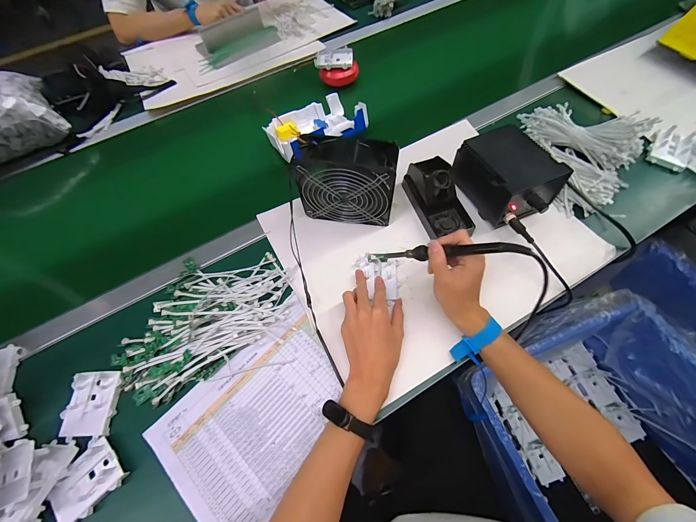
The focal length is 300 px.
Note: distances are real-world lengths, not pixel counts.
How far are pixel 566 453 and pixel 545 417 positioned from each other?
4.0 cm

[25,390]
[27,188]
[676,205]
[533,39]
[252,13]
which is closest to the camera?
[25,390]

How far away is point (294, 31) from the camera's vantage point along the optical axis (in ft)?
2.61

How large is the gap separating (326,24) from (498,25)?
85.8 centimetres

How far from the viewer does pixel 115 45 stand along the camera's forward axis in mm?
800

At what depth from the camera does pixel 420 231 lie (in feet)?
1.73

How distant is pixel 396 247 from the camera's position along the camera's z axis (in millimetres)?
521

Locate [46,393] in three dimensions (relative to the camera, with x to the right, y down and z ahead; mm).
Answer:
(-418, 184, 414)

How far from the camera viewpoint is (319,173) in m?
0.43

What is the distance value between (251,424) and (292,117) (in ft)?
1.89

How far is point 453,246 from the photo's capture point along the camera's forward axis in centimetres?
38.1

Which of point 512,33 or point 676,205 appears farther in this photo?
point 512,33

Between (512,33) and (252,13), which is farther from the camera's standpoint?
(512,33)

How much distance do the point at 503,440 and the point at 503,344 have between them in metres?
0.25

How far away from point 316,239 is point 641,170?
1.961 feet

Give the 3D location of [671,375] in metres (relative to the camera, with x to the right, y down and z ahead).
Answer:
(0.608, 0.216, 0.561)

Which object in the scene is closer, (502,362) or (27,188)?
(502,362)

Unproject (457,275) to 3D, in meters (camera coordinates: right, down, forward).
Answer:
(0.141, 0.019, 0.384)

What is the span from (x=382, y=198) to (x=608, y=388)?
73.8cm

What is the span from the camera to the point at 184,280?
0.49 meters

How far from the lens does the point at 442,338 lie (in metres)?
0.44

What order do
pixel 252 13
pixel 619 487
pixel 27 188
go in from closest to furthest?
pixel 619 487
pixel 27 188
pixel 252 13

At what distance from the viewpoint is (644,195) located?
526mm
